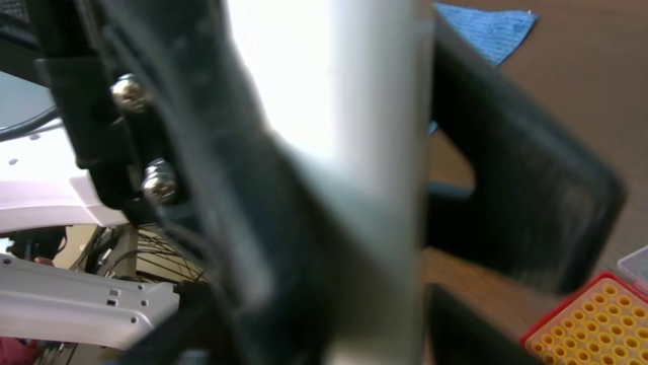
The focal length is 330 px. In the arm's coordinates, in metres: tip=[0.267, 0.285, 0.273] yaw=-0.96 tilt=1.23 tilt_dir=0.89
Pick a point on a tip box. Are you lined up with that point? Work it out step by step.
Tip box: at (592, 324)
Going straight down, the gripper lands: below the picture
Gap right in the picture ~ 0.060 m
Gap up in the picture ~ 0.028 m
Picture right, in the arm's axes = (cos(yaw), sin(yaw)) = (cos(-0.96), sin(-0.96)) = (0.574, -0.819)
Picture up, in the arm's axes = (-sin(yaw), cos(yaw)) = (0.819, 0.574)
Move = gap right * picture right + gap up * picture up = 0.060 * (0.574, -0.819) + 0.028 * (0.819, 0.574) = (0.057, -0.033) m
Target = tip + move = (0.267, 0.285) + (0.057, -0.033) = (0.324, 0.252) m
Distance to move = sqrt(0.057**2 + (-0.033)**2) = 0.066 m
Lined up (within 0.02 m)? 0.066 >= 0.02, so no
